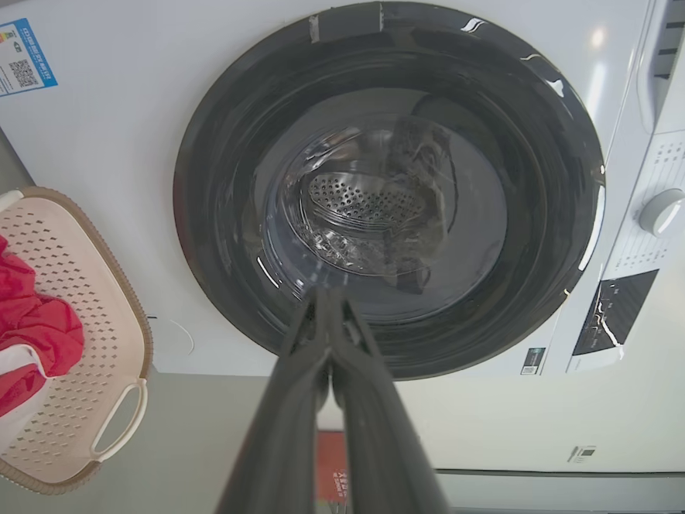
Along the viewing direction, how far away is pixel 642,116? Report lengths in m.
0.377m
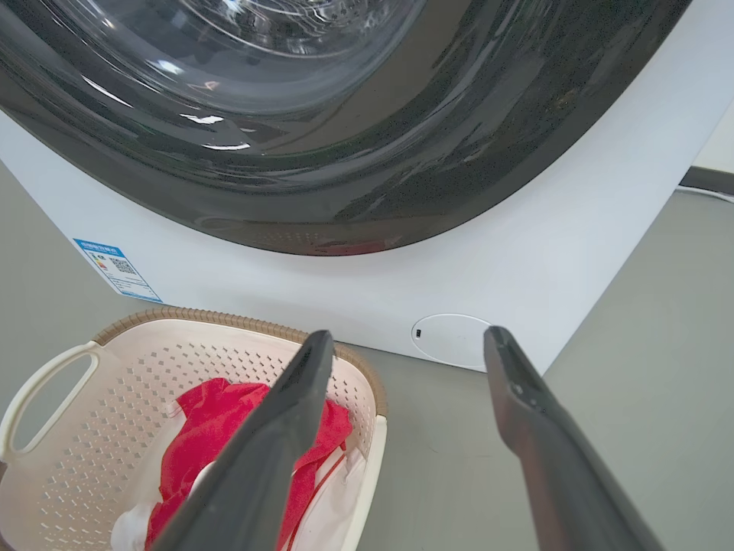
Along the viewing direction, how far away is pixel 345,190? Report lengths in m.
0.269m
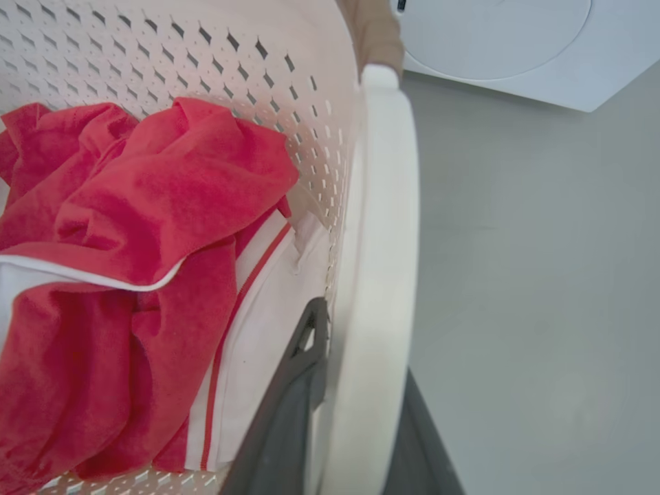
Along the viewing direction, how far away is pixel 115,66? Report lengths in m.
0.184m
